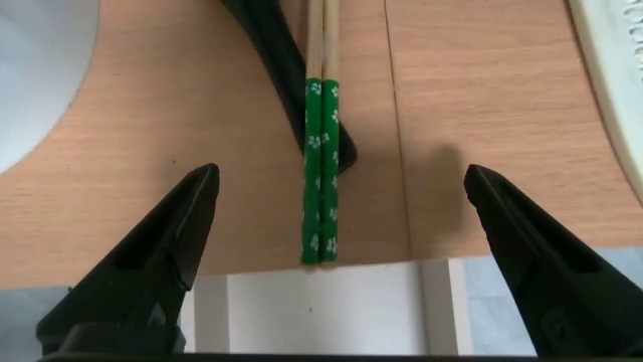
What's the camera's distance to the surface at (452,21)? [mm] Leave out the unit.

182

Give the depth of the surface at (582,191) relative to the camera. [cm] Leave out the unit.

16.7

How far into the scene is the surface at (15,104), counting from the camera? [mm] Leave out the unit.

136

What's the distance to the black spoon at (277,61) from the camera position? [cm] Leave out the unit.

15.8

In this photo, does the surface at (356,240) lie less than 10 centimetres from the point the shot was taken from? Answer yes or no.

no

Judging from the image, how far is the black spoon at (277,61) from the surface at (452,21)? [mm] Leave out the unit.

102

